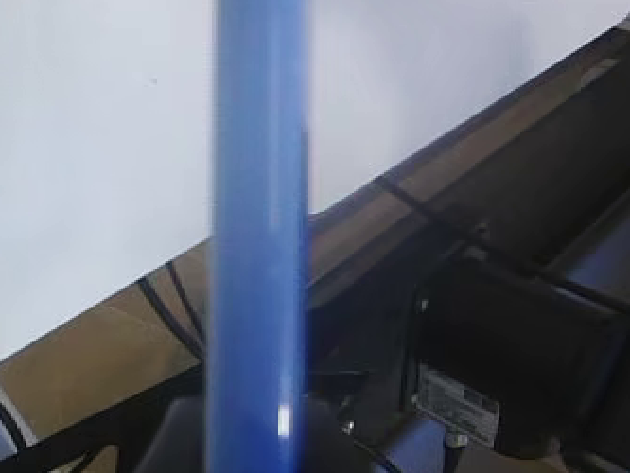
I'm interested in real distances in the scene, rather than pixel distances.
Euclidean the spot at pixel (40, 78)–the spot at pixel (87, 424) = 294 mm
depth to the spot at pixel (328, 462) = 100 mm
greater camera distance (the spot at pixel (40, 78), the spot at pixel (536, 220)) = The spot at pixel (536, 220)
